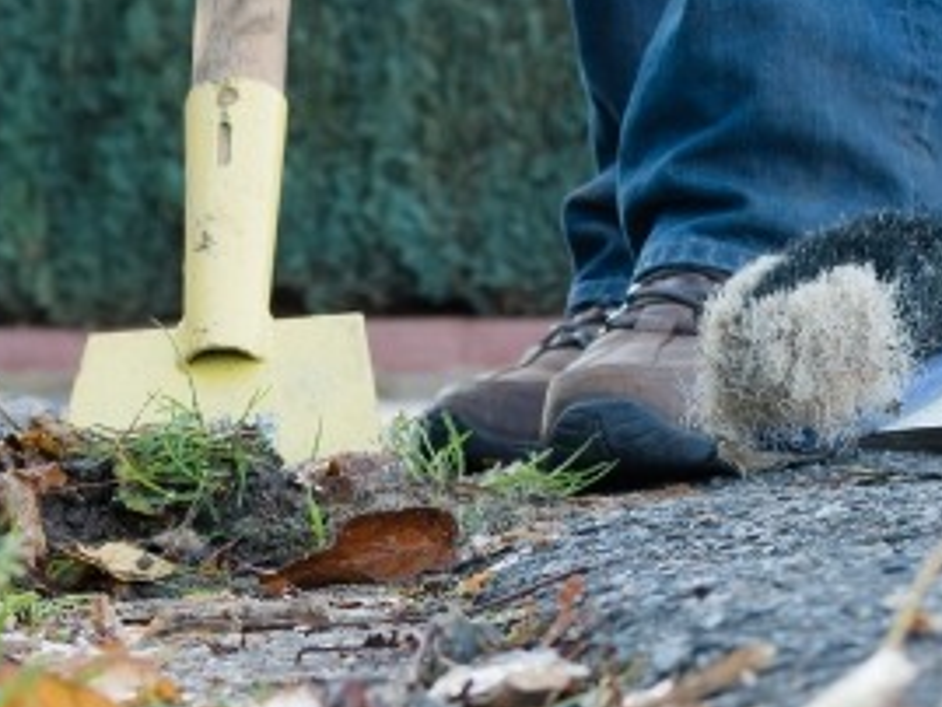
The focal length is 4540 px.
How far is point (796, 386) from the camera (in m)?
1.847
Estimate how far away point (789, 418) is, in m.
1.873
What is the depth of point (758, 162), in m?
2.021
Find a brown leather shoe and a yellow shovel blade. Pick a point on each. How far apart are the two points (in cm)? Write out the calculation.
Brown leather shoe: pixel (639, 386), depth ≈ 199.6 cm
Yellow shovel blade: pixel (239, 386), depth ≈ 230.1 cm
Offset across the image ≈ 16.5 cm
Depth offset = 230.1 - 199.6 = 30.5 cm
Straight-line distance = sqrt(offset across the image^2 + depth offset^2) = sqrt(16.5^2 + 30.5^2) = 34.7 cm
